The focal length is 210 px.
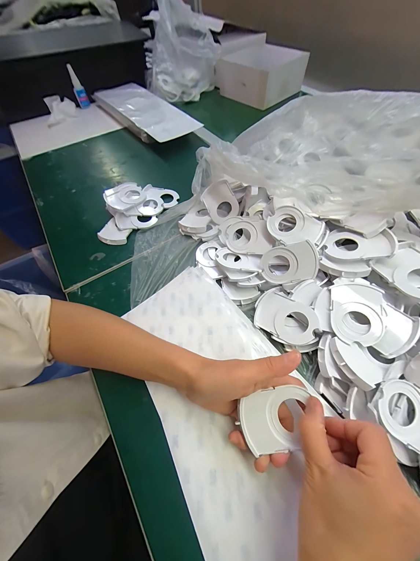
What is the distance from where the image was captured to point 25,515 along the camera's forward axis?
193 millimetres

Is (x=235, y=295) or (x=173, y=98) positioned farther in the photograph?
(x=173, y=98)

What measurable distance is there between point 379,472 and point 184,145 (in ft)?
2.184

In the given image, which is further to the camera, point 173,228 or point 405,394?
point 173,228

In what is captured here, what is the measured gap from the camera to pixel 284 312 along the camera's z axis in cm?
29.3

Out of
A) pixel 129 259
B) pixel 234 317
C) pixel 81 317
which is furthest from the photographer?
pixel 129 259

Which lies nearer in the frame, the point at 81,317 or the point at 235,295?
the point at 81,317

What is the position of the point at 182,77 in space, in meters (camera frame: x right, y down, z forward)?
(-0.092, -0.670, 0.710)

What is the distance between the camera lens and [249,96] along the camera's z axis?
701 mm

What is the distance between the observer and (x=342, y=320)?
26.3 centimetres

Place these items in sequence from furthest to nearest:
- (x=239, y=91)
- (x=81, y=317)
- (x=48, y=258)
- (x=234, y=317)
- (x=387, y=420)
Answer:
1. (x=48, y=258)
2. (x=239, y=91)
3. (x=234, y=317)
4. (x=81, y=317)
5. (x=387, y=420)

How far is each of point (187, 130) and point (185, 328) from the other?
0.532 m

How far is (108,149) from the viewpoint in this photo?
596 mm

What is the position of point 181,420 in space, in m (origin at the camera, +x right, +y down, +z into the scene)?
(-0.032, 0.160, 0.247)

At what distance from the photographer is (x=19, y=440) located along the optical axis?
209mm

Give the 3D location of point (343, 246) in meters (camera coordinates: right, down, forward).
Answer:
(0.194, -0.049, 0.313)

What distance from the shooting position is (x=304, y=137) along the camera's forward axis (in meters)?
0.364

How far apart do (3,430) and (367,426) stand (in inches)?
12.57

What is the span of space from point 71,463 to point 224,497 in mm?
183

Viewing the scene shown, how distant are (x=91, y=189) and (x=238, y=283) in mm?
431

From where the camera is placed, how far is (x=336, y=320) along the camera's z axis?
26.4 cm

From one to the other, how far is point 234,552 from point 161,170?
0.704 metres

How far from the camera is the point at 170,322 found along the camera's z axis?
308 mm
